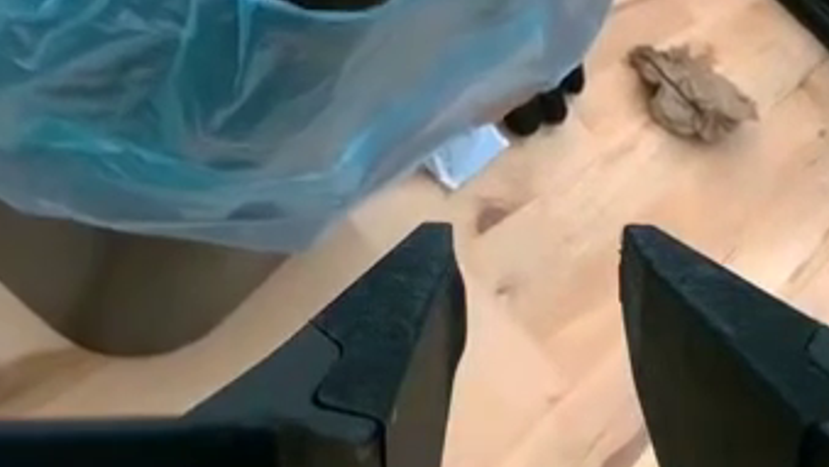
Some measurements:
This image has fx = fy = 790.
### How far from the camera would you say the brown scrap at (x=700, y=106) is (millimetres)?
534

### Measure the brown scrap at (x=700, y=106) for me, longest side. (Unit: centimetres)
8.5

